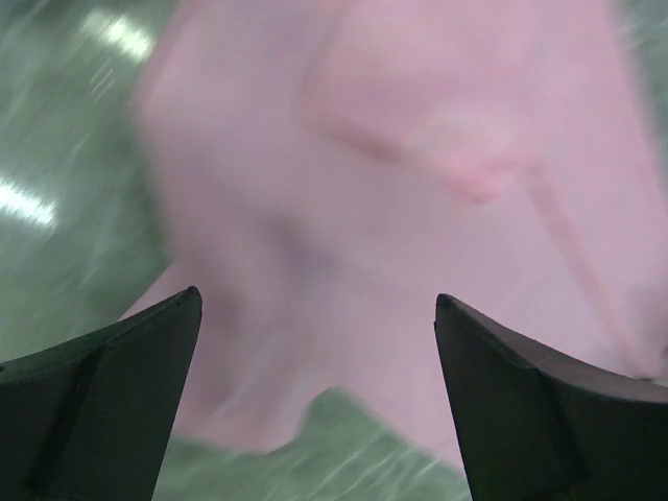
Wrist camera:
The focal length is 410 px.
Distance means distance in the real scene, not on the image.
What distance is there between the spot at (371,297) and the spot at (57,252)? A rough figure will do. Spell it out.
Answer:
Nineteen centimetres
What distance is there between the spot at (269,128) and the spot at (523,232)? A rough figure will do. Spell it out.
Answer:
Twenty-three centimetres
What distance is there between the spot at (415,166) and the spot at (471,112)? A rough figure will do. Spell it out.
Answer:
Six centimetres
